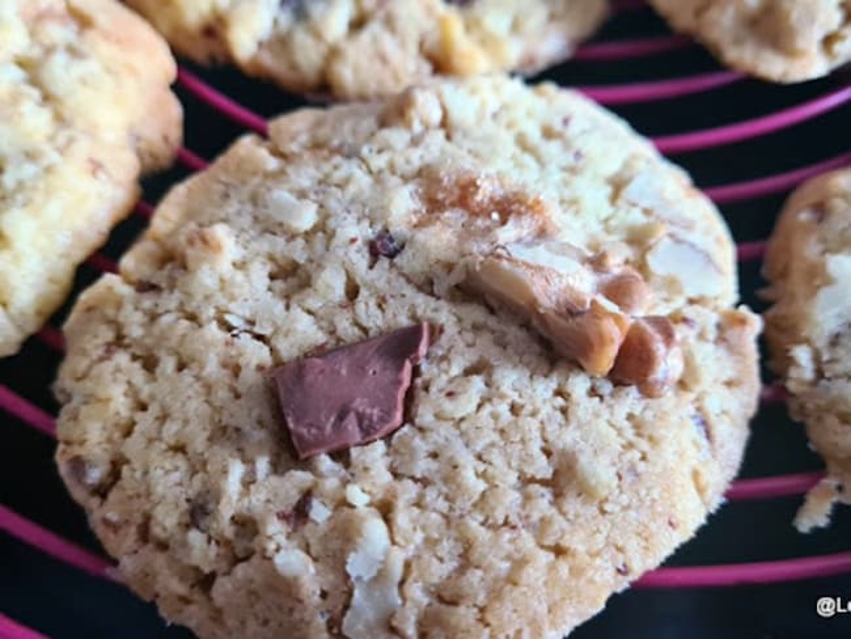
Query: For a two-finger grasp, how wide is the chocolate piece in cookie at pixel (350, 390)? Round it. Reply in plain English.
Result: Approximately 0.01 m.
Query: From this photo, how wide is the nut fragment at pixel (583, 309)? Round it. Reply in plain English.
Result: Somewhere near 0.01 m.
Query: Can you tell how far the nut fragment at pixel (583, 309) is from the camera? Round it. Reply in plain English.
Result: That's 0.16 m.
Query: The nut fragment at pixel (583, 309) — real length? Round it. Reply in plain English.
Result: My estimate is 0.02 m.
